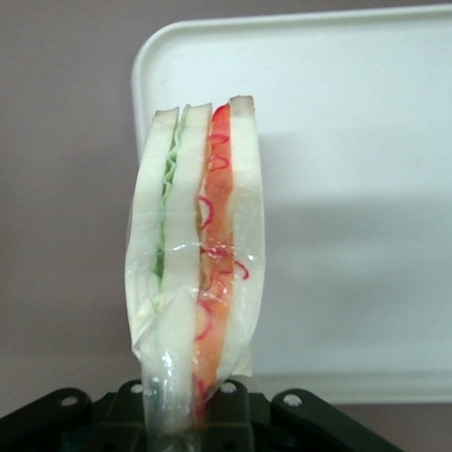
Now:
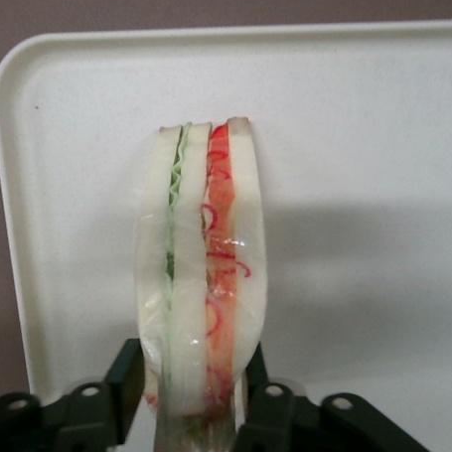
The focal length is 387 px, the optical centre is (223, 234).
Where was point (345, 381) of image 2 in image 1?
[403, 304]
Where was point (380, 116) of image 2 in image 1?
[441, 83]
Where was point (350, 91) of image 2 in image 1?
[416, 63]
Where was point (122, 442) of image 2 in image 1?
on the gripper
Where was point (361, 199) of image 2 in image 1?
[422, 152]
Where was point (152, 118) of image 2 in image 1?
[256, 88]
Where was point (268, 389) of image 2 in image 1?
on the gripper
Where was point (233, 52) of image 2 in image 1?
[323, 33]
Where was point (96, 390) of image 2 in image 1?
on the gripper
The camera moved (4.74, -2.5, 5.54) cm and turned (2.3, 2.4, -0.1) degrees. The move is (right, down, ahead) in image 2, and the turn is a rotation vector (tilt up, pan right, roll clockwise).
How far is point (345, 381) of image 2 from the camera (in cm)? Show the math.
In image 1: (403, 304)
Lens distortion: small
Without the rotation = (403, 304) rotated by (-2.3, -2.4, 0.1) degrees = (385, 319)
Disparity in y = 319 - 381 = -62 px
Pixels from centre = 319 - 234 = 85 px
Depth = (focal length × move down - pixels from centre × move ahead) / disparity = (387 × (-2.5) - 85 × 5.54) / (-62) = (-967.5 - 470.9) / (-62) = -1438.4 / (-62) = 23.2 cm
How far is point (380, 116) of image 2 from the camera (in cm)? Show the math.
In image 1: (441, 83)
Lens distortion: small
Without the rotation = (441, 83) rotated by (-2.3, -2.4, 0.1) degrees = (417, 104)
Disparity in x = 417 - 380 = 37 px
Pixels from centre = 417 - 223 = 194 px
Depth = (focal length × move right - pixels from centre × move ahead) / disparity = (387 × 4.74 - 194 × 5.54) / 37 = (1834.38 - 1074.76) / 37 = 759.62 / 37 = 20.5 cm
